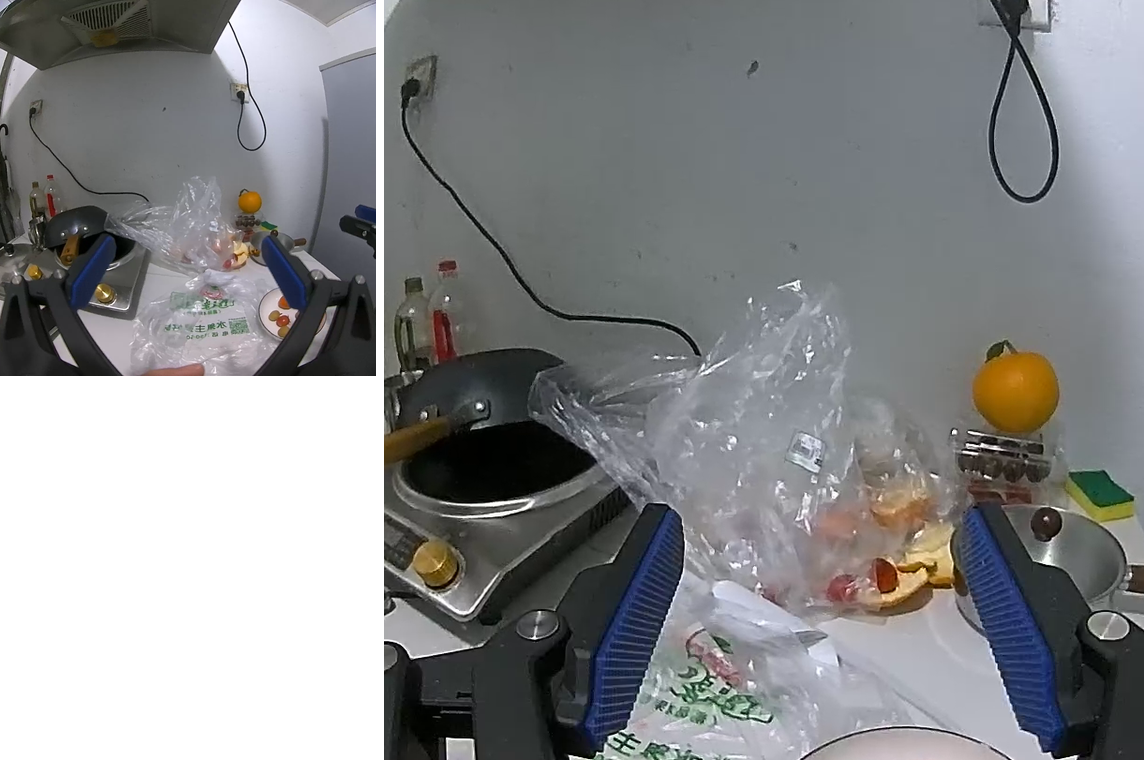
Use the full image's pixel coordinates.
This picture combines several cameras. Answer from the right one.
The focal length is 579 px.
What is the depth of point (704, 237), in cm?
75.3
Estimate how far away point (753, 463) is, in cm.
49.7
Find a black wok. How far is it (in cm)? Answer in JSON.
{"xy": [512, 381], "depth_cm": 62.3}
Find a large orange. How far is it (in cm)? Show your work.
Position in the image: (1014, 390)
Edge pixels: (1000, 432), (1031, 351)
Size in the image = √((1031 − 1000)² + (432 − 351)²) = 87 px
True size ≈ 9.3 cm
Depth = focal length × true size ÷ size in the image = 579 × 9.3 ÷ 87 = 61.9 cm
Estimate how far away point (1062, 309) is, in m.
0.671
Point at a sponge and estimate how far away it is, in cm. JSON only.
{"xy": [1101, 491], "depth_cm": 66.3}
